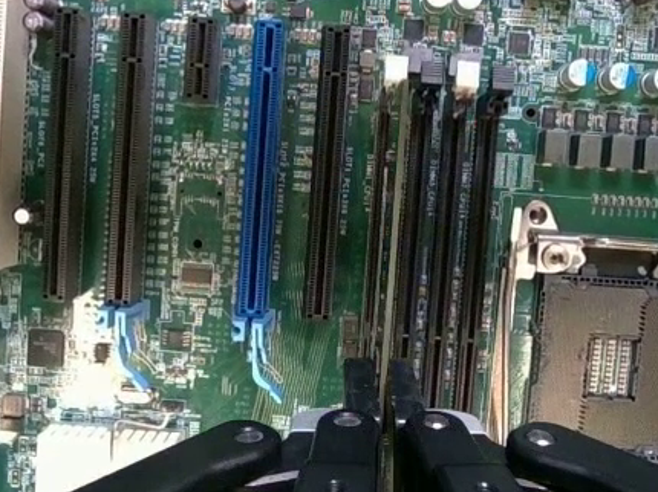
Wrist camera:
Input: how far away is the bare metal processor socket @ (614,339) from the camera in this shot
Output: 7.6 inches.
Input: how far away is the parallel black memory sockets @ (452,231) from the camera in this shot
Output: 7.4 inches.
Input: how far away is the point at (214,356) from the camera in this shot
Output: 7.7 inches.
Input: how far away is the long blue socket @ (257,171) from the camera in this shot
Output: 7.2 inches.
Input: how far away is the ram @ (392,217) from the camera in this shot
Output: 7.3 inches.
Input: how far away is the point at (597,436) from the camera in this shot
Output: 7.7 inches.
